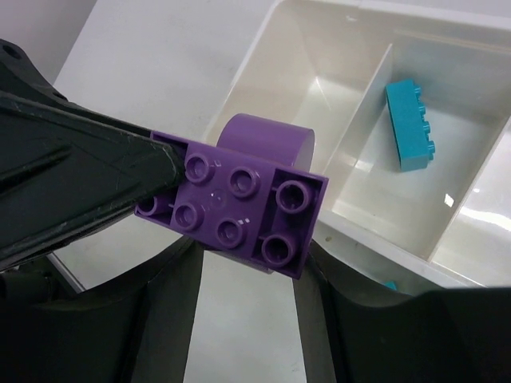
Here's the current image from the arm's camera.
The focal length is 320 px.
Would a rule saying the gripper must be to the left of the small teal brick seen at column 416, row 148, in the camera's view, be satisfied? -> yes
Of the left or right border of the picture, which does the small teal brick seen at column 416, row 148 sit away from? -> left
